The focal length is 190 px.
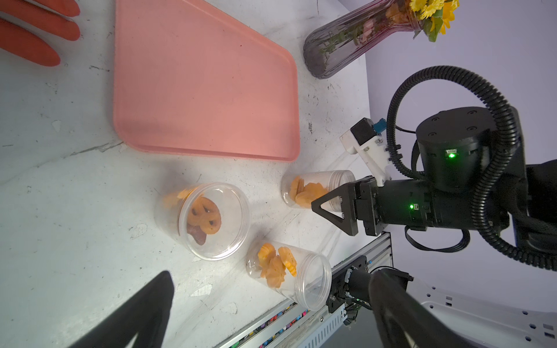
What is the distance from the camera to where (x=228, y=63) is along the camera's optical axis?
1.068 ft

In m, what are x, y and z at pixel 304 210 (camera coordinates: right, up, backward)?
(0.066, -0.081, -0.431)

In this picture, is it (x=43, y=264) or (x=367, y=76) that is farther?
(x=367, y=76)

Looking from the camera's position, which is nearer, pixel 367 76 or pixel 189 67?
pixel 189 67

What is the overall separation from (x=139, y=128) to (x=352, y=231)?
302 millimetres

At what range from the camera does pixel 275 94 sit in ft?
1.28

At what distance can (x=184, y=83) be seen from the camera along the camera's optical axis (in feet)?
0.91

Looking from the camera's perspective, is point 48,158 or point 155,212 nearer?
point 48,158

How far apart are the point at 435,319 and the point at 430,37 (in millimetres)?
424

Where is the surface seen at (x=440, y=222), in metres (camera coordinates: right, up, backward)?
(0.189, -0.054, -0.221)

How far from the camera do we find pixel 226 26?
12.86 inches

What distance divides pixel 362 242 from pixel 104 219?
61.5 centimetres

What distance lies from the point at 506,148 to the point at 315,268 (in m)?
0.22

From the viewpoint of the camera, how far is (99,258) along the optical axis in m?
0.21

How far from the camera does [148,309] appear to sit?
0.241 ft

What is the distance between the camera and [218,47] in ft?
1.03

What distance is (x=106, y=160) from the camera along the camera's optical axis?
219mm
